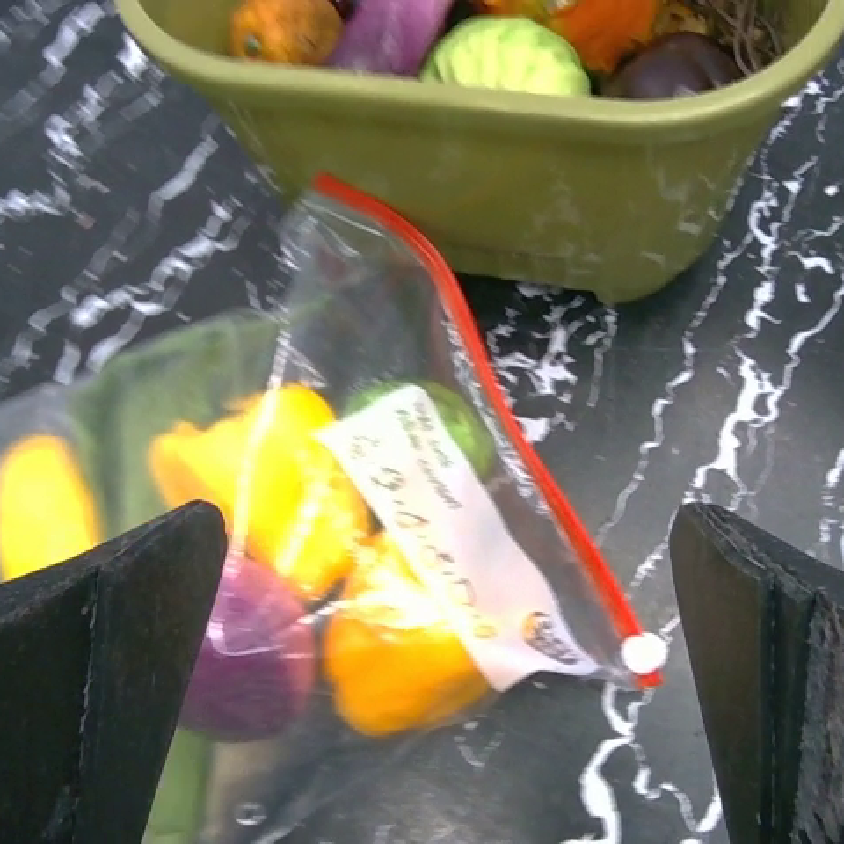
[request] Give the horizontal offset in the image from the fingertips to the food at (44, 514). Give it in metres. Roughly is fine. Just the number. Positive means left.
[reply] +0.17
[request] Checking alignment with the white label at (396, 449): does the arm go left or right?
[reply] left
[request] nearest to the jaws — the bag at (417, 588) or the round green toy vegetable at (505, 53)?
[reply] bag
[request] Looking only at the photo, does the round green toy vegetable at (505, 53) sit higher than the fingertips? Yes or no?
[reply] yes
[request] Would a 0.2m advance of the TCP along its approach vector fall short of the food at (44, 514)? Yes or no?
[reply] no
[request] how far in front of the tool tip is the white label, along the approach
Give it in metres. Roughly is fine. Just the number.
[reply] 0.10
